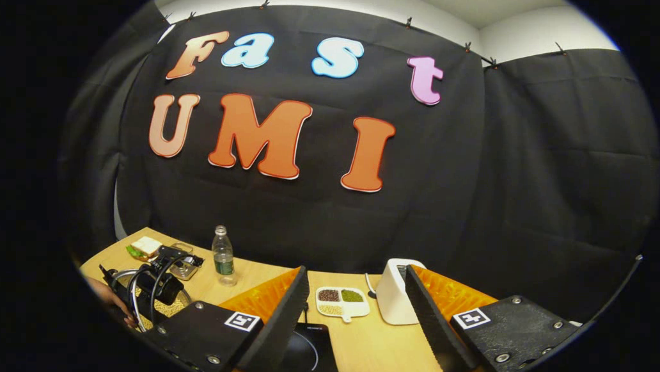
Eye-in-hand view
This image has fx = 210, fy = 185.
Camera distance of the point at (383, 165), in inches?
It's about 30.1 inches away.
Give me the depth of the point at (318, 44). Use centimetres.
I'd estimate 66.7 centimetres.
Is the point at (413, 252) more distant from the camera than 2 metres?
No.
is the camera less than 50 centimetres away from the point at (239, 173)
No.
